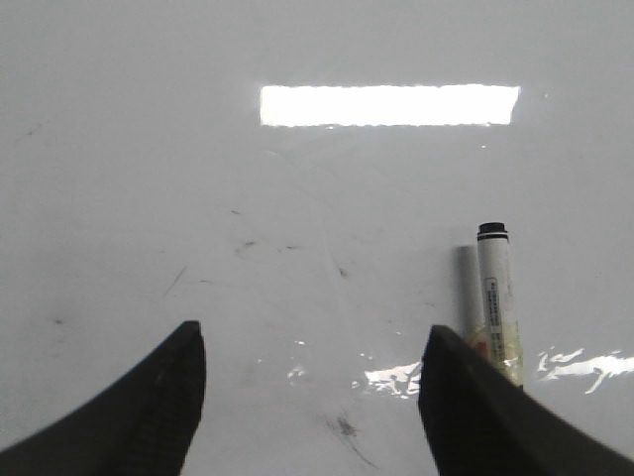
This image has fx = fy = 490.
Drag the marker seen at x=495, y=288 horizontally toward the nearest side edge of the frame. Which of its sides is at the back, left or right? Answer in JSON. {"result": "left"}
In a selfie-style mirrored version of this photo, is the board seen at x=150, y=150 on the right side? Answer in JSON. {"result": "yes"}
